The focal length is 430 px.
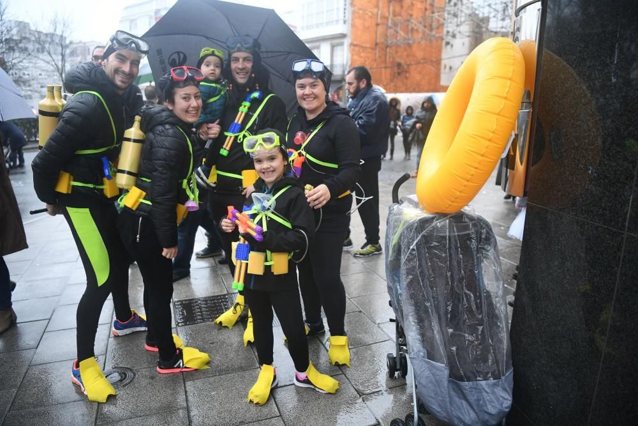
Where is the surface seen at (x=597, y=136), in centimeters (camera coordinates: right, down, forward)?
(112, -31, 175)

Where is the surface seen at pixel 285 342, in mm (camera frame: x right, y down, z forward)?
(-263, 1012, 3402)

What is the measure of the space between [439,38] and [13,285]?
127ft

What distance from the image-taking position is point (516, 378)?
2.27 m

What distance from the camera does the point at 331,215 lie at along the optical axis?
3.02 m

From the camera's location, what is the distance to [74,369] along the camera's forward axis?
9.61 ft

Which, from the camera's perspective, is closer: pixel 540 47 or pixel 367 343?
pixel 540 47

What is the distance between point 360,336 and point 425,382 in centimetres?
129

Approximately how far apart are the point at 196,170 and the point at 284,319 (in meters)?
1.51

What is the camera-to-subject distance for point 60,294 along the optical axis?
4.43m

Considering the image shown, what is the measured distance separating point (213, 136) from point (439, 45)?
4287 centimetres

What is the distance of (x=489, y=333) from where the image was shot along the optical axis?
2221mm

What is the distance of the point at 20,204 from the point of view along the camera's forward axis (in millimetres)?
9141

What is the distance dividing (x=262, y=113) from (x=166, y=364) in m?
1.92

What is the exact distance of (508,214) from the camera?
24.3 ft

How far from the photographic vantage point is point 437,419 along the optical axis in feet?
8.25

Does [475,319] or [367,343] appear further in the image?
[367,343]

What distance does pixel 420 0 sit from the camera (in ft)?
128

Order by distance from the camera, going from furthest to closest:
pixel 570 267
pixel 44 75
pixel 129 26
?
pixel 129 26 → pixel 44 75 → pixel 570 267

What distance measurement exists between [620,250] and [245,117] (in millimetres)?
2468

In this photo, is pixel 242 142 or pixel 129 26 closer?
pixel 242 142

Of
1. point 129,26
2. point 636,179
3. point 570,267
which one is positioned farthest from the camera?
point 129,26

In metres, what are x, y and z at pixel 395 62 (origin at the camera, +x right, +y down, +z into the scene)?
(6.83, -13.44, 38.81)
